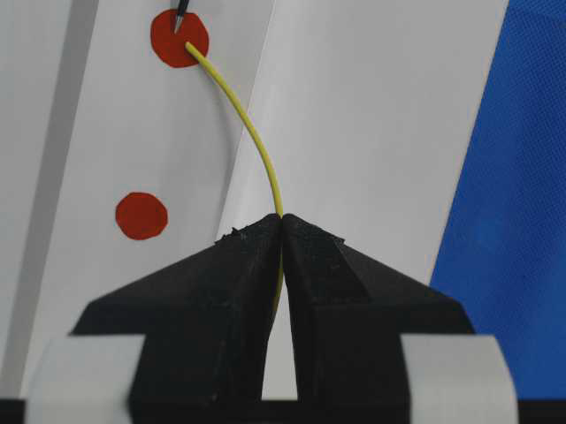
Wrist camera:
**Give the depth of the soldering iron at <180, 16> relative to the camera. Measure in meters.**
about 0.174 m

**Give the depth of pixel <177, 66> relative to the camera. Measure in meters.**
about 0.180 m

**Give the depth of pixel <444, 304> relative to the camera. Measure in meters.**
about 0.076 m

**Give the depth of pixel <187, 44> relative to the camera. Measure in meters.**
about 0.176 m

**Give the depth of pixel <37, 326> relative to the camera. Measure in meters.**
about 0.191 m

